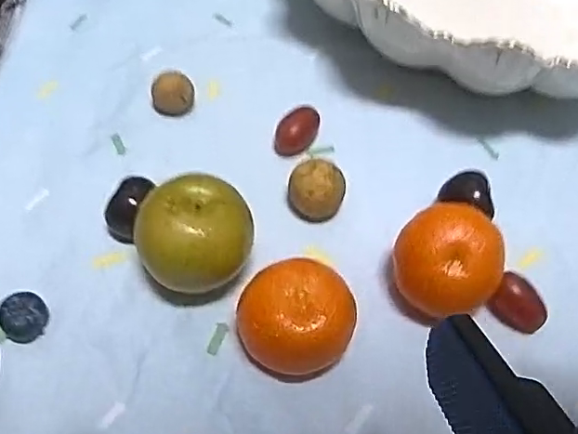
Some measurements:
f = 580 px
Vertical direction of the orange seen at (x=296, y=316) from the cloth seen at (x=264, y=51) in the frame: down
versus the orange seen at (x=296, y=316), the cloth seen at (x=264, y=51) in camera depth: farther
